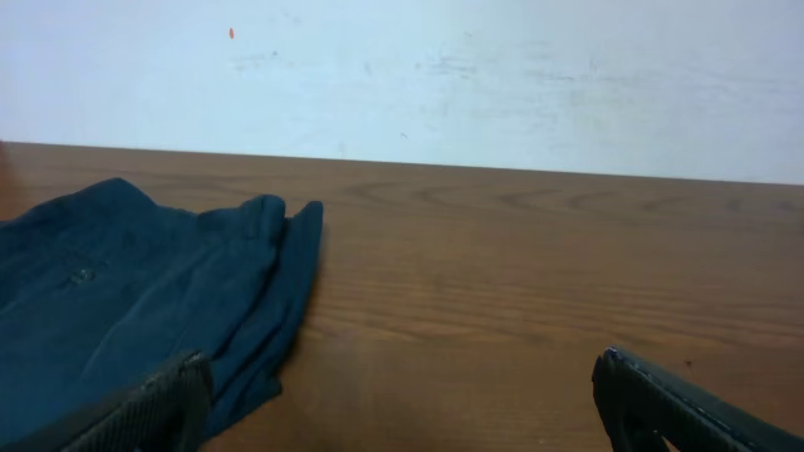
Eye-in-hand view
Relative to my gripper, is the cloth near (141, 281) on the left or the right?
Left
